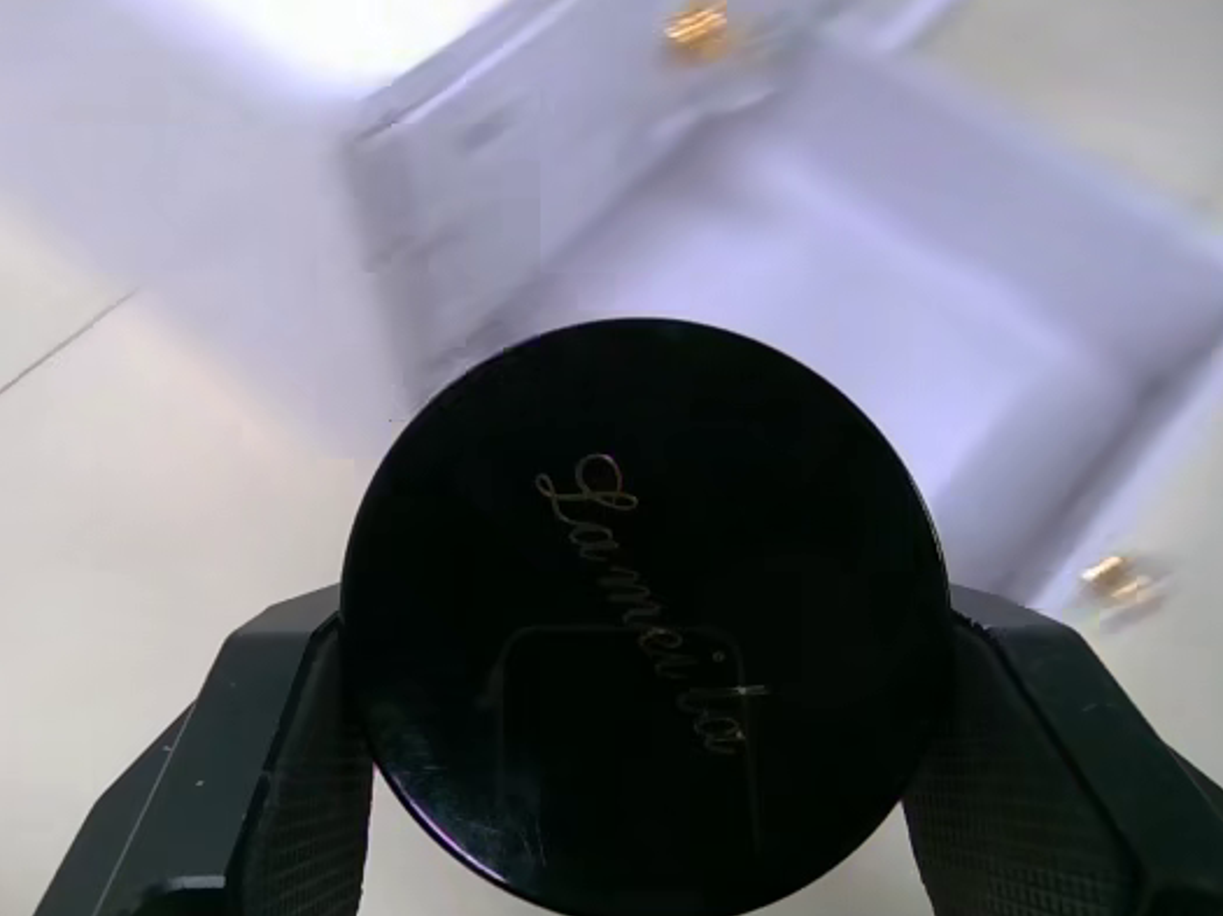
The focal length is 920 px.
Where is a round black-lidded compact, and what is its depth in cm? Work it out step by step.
Location: (646, 609)
Edge pixels: (374, 485), (918, 757)
Size in pixels = √((918 − 374)² + (757 − 485)²) = 608 px
True size ≈ 5.0 cm
Distance = focal length × true size / size in pixels = 920 × 5.0 / 608 = 7.6 cm
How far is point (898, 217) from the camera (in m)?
0.252
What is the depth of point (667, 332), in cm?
7.5
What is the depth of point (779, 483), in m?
0.076
